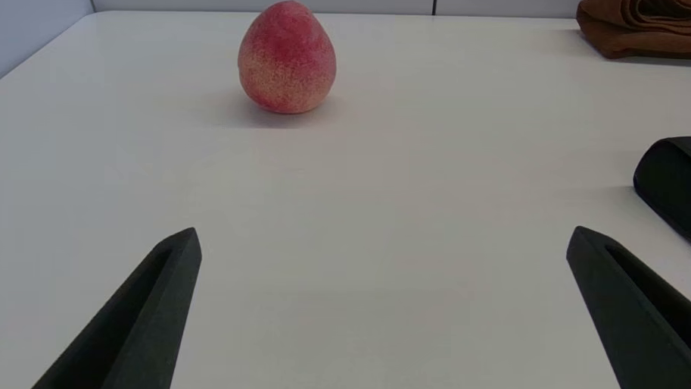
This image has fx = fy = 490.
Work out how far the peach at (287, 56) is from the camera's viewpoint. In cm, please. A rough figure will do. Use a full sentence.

Relative to the camera, the peach at (287, 56) sits at a depth of 34cm.

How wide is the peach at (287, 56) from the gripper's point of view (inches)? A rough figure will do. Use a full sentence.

The width across the peach at (287, 56) works out to 3in.

